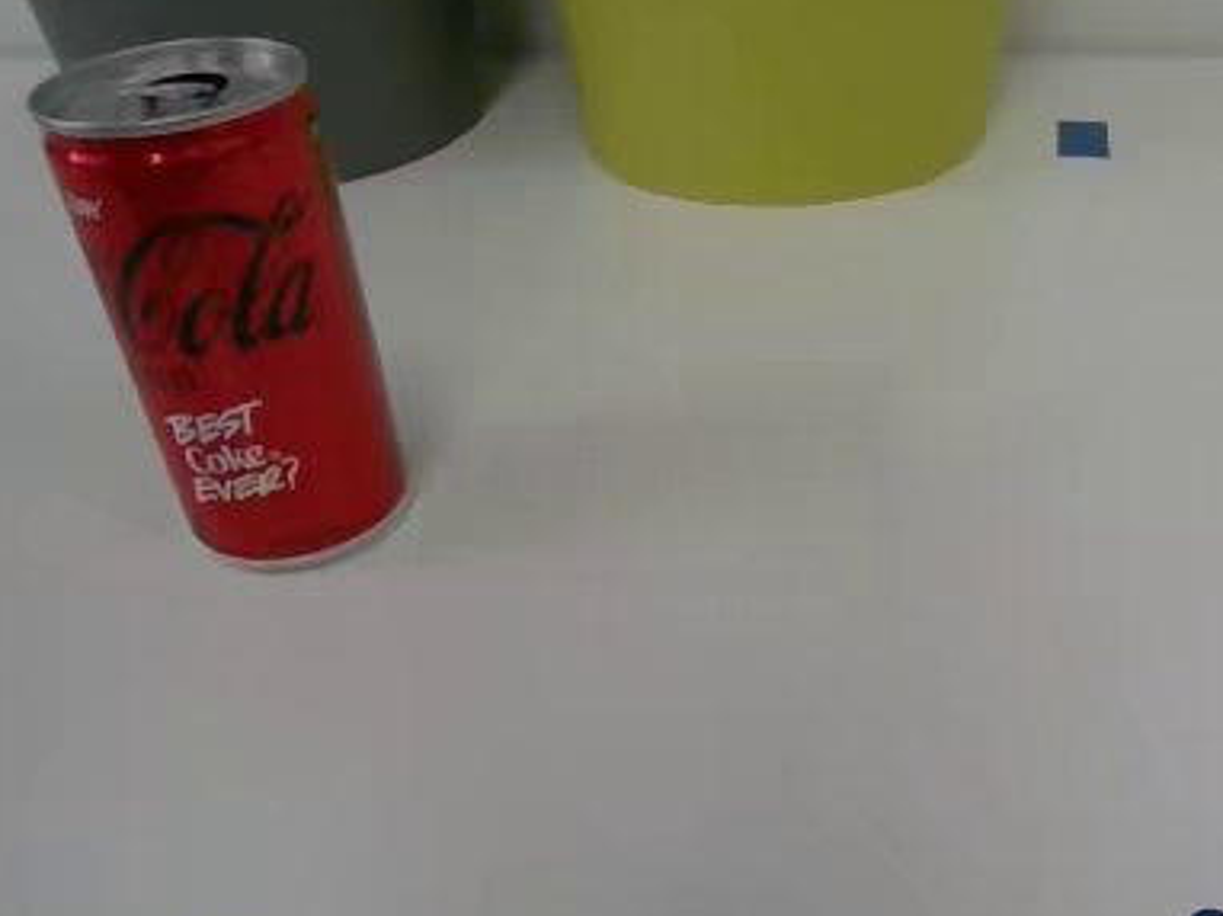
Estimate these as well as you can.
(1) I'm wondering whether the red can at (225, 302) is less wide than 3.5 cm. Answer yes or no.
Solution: no
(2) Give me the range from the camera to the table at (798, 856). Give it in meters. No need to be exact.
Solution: 0.22 m
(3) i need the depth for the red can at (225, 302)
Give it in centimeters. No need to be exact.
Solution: 24 cm
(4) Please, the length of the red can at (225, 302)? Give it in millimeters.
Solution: 109 mm
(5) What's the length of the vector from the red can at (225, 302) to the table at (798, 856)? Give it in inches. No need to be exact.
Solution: 6 in
